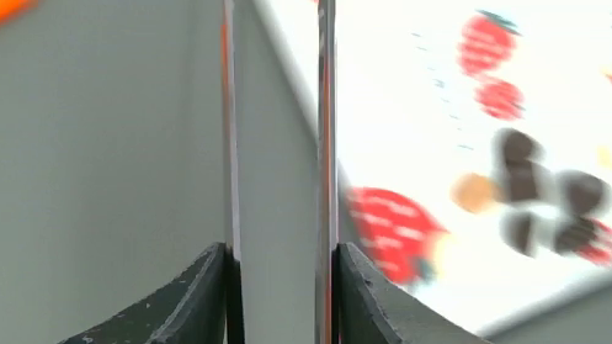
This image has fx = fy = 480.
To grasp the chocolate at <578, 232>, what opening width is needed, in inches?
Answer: 0.8 inches
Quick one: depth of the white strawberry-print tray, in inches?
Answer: 14.5 inches
